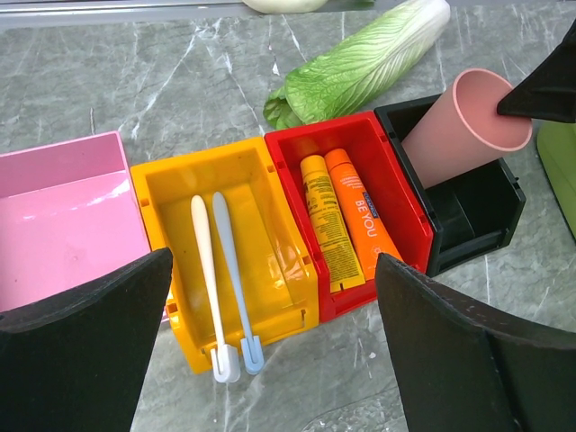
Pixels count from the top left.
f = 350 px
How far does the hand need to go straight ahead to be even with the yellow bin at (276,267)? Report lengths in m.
About 0.112 m

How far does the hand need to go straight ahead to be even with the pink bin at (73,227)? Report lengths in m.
About 0.127 m

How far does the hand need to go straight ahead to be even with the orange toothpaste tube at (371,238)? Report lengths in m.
About 0.130 m

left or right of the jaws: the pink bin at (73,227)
Left

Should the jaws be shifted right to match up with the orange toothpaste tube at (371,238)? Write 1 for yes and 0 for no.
1

